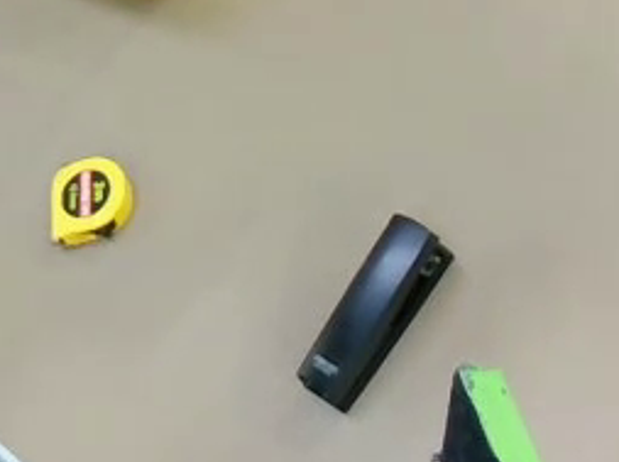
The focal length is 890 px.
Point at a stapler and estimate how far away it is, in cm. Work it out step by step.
Pixel: (378, 309)
Edge pixels: (318, 394), (428, 230)
Apparent span = √((428 − 318)² + (394 − 230)²) = 197 px
Real span ≈ 11.3 cm
Depth = focal length × real span ÷ apparent span = 890 × 11.3 ÷ 197 = 51.1 cm
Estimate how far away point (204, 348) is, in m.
0.56
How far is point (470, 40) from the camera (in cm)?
60.8
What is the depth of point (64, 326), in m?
0.60
